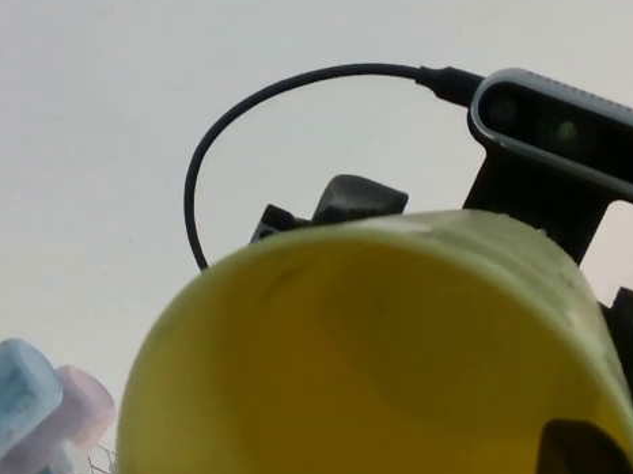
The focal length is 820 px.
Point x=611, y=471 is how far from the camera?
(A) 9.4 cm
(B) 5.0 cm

A

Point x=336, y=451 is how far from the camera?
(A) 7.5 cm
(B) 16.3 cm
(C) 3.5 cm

B

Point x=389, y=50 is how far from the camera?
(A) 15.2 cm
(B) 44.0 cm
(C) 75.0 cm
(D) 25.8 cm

C

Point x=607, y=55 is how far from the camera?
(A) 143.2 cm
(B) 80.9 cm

B

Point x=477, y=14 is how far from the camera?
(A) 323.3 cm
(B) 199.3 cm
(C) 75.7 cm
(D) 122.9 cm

C

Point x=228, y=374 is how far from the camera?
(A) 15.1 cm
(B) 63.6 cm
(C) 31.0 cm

A

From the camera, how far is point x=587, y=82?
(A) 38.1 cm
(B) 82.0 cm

B

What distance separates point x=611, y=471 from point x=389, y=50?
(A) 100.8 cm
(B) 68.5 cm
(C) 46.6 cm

B

